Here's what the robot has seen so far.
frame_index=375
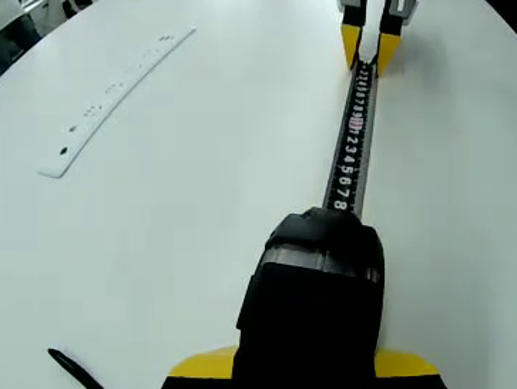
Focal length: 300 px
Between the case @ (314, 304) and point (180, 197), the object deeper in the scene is point (180, 197).
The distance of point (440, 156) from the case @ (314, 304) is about 0.20 m.
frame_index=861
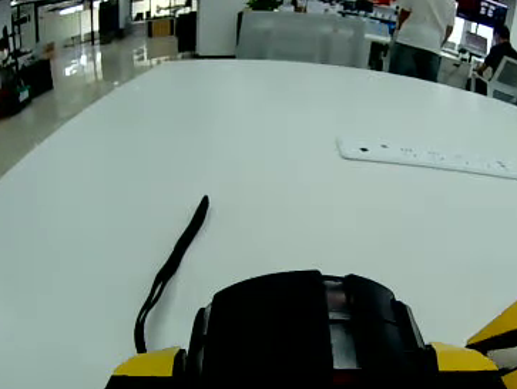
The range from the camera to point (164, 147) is 0.35 m.
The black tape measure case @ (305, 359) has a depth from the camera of 0.07 m.
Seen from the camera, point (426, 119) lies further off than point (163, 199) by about 0.21 m.
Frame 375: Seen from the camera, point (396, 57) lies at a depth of 0.31 m.
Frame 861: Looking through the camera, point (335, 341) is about 0.07 m away.
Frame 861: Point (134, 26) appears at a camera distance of 5.03 m.
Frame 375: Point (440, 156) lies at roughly 0.21 m from the camera.
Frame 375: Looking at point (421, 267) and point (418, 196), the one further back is point (418, 196).
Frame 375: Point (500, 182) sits 0.19 m from the camera.
